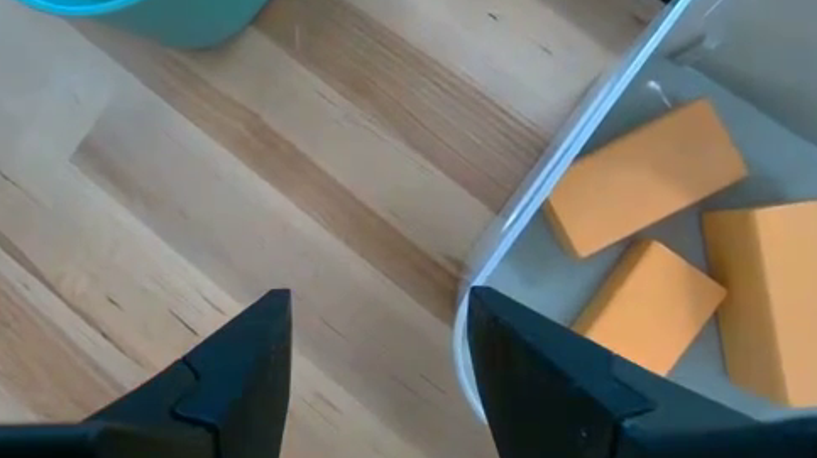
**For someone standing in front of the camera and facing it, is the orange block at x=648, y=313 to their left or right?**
Left

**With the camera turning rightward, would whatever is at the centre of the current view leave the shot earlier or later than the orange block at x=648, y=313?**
Earlier

